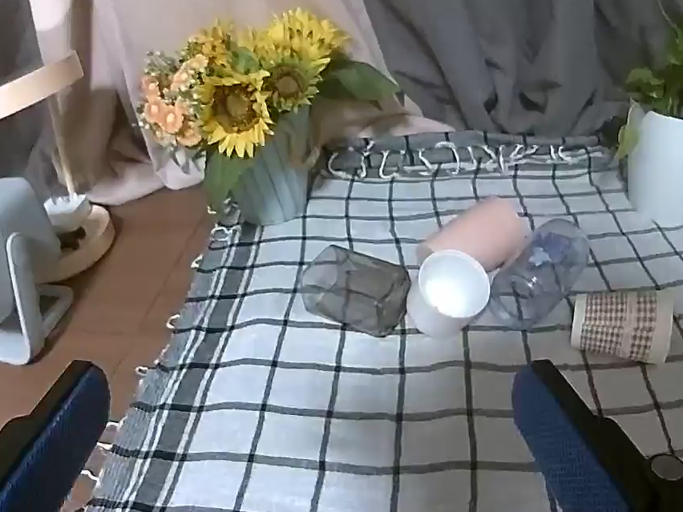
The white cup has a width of 81 mm.
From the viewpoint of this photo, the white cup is 420 mm away.
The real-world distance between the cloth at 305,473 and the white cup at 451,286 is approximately 202 mm.
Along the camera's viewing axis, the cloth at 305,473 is 347 mm out.
